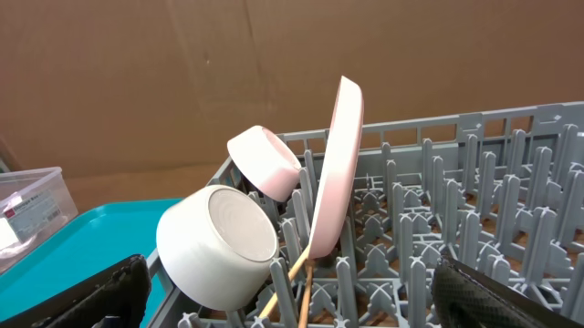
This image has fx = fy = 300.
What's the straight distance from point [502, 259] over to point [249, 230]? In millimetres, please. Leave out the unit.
225
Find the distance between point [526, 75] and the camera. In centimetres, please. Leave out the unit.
49.9
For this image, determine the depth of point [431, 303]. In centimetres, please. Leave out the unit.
26.3
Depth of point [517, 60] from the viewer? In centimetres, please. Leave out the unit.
49.2
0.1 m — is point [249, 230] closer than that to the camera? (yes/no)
No
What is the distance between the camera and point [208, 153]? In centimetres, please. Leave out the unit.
68.4
